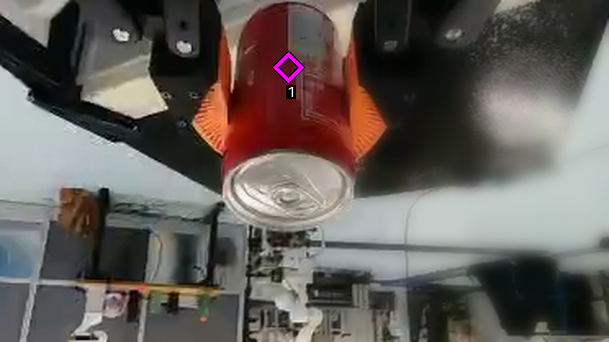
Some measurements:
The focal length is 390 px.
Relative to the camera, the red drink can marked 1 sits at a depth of 17.5cm.
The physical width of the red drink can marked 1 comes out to 5.0cm.
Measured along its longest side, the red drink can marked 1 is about 11.4cm.
